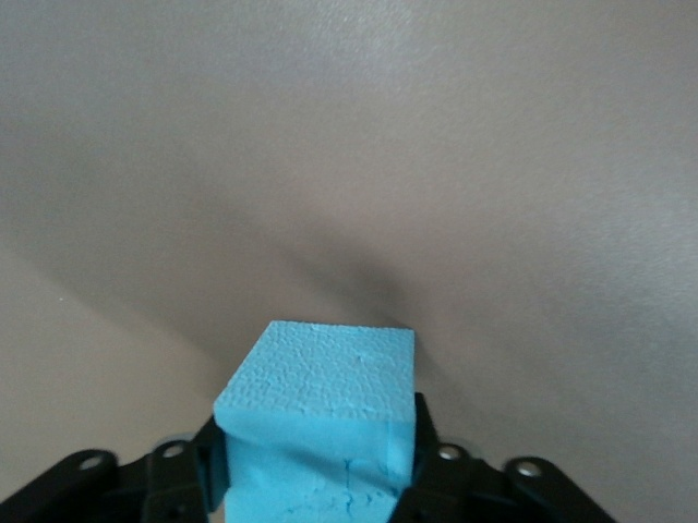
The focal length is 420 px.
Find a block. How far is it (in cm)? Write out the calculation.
Pixel: (313, 413)
Endpoints: (217, 422), (414, 422)
Size in pixels = 414 - 217 = 197 px
Actual size ≈ 5.8 cm
Depth = focal length · actual size / size in pixels = 420 · 5.8 / 197 = 12.4 cm
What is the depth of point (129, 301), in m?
0.191
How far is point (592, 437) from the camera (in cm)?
16.9
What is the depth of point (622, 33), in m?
0.130
